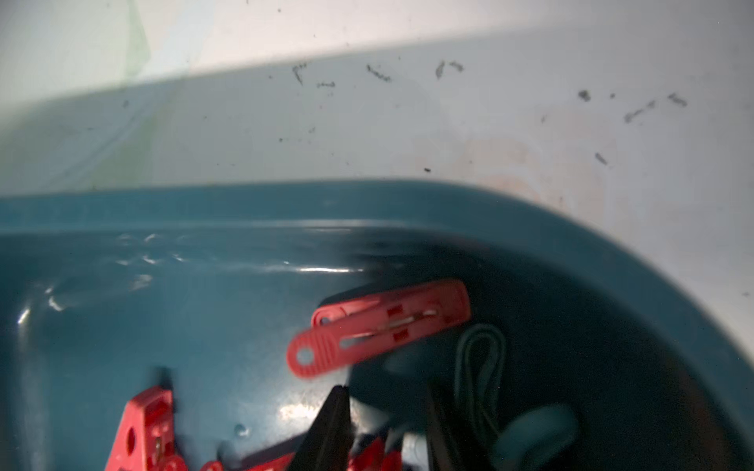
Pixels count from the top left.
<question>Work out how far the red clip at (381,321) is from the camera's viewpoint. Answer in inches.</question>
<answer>4</answer>
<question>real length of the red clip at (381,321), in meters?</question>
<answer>0.07</answer>
